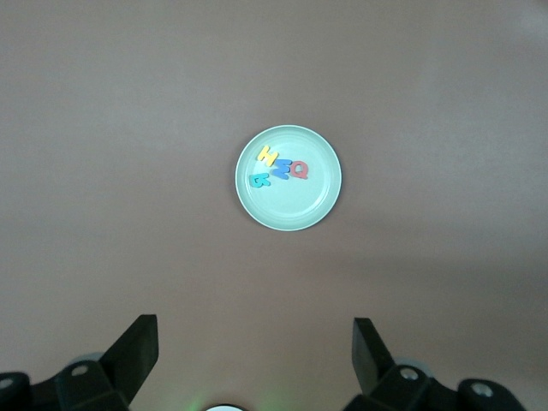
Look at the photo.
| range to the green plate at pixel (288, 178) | 0.647 m |
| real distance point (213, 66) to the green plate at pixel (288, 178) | 0.256 m |
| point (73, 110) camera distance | 0.639 m |
